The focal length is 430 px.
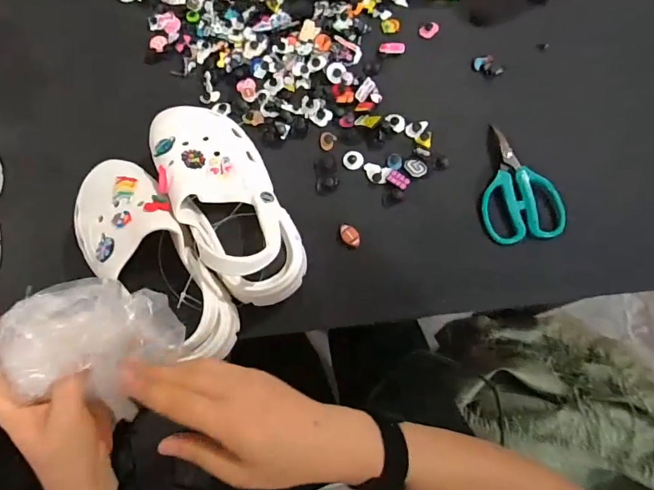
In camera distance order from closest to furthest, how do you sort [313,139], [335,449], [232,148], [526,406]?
[335,449] → [232,148] → [313,139] → [526,406]

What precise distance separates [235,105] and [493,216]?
0.355m

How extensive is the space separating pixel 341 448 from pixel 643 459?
0.748 m

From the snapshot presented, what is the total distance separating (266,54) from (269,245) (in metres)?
0.321

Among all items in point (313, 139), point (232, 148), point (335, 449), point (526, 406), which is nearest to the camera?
point (335, 449)

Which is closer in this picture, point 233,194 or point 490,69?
point 233,194

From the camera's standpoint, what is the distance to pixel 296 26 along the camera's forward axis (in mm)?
595

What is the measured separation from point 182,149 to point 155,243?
0.388 feet

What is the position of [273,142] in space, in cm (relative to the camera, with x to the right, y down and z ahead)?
(-7.0, -13.1, 54.7)

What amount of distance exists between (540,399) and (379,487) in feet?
2.113

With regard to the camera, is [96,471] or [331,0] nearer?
[96,471]

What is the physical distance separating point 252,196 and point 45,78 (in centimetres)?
37.9

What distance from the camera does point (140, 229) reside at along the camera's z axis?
0.414 meters

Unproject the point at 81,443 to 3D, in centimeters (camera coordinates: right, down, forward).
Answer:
(-17.9, 14.5, 29.6)

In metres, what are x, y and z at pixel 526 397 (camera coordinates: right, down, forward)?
(0.373, 0.290, 0.850)

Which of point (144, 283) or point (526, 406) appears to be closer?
point (144, 283)

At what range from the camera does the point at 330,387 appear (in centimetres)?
72.4

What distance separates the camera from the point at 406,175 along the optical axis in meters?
0.525

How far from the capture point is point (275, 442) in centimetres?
28.7

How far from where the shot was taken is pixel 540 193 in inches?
20.09

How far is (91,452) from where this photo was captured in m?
0.300

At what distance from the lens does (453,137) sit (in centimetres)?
53.7

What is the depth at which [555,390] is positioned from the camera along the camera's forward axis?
85.5 centimetres
